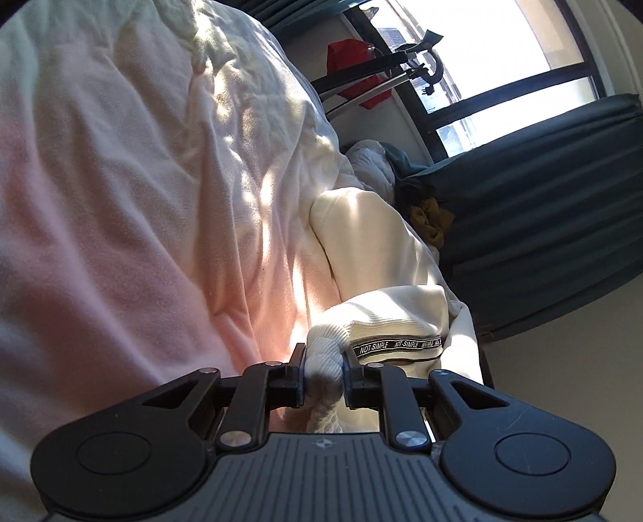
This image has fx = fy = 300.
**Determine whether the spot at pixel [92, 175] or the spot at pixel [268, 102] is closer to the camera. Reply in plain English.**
The spot at pixel [92, 175] sits closer.

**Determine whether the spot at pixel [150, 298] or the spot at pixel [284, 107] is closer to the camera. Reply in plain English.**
The spot at pixel [150, 298] sits closer.

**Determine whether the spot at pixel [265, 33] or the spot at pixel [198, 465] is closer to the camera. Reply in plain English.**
The spot at pixel [198, 465] sits closer.

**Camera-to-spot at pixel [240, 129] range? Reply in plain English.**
I'd say 236 mm.

